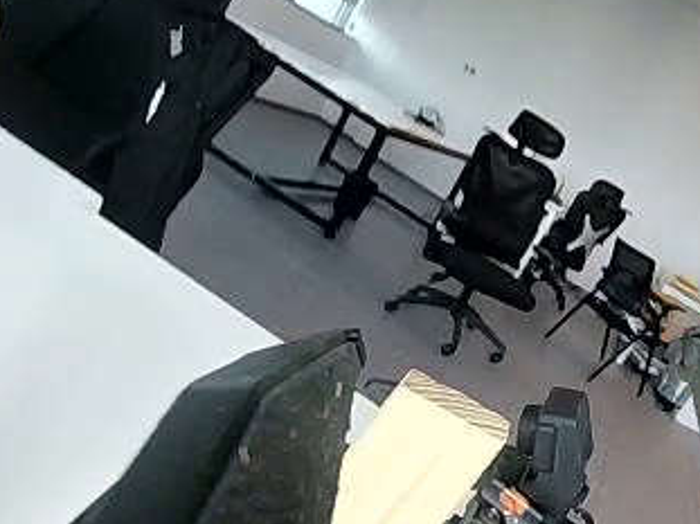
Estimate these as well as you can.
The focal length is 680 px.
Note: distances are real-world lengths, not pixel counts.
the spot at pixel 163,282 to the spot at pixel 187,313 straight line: 0.056m
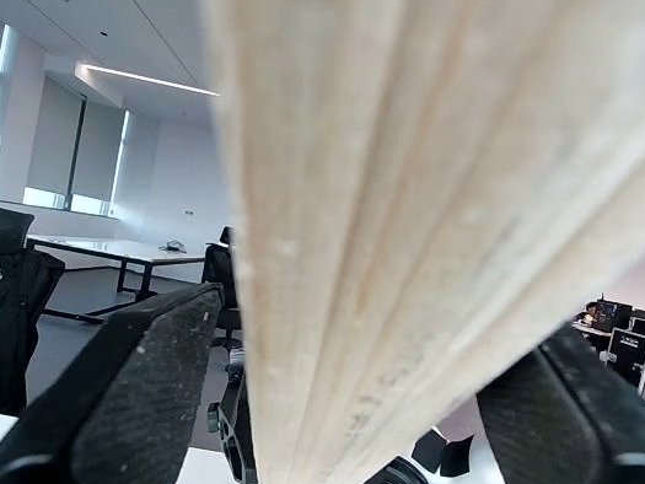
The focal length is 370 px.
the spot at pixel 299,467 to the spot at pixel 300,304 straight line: 0.074m
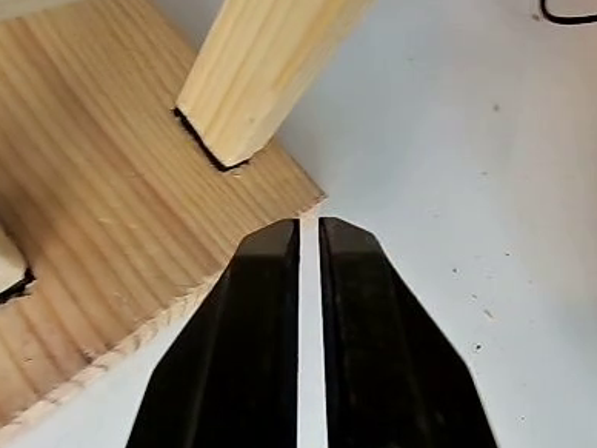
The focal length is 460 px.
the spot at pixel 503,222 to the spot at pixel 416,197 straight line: 0.053m
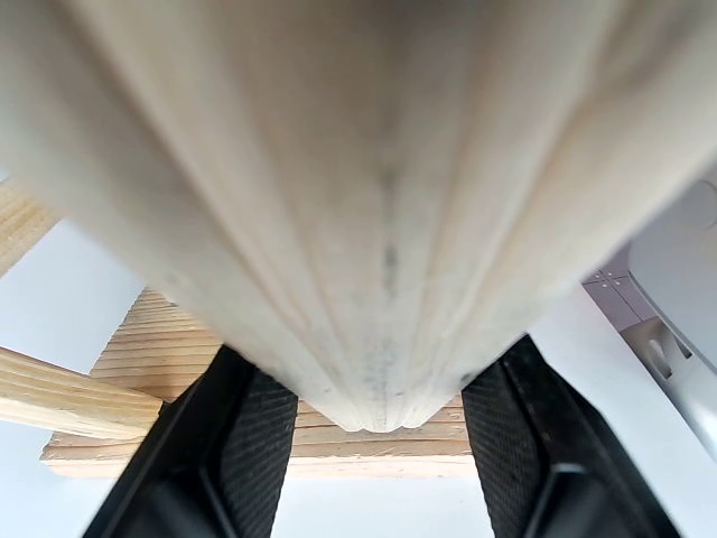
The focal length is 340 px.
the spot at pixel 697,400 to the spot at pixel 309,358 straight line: 0.218m
